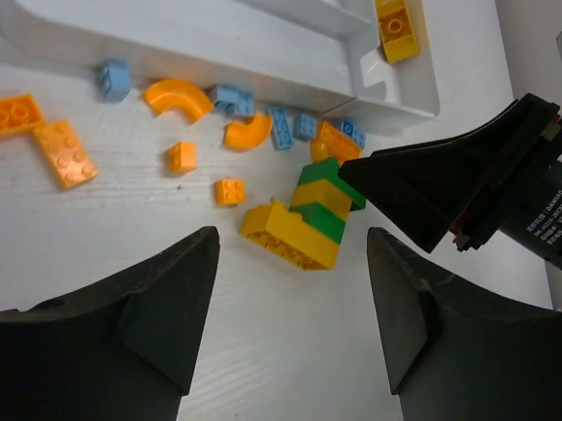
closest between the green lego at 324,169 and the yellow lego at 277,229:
yellow lego
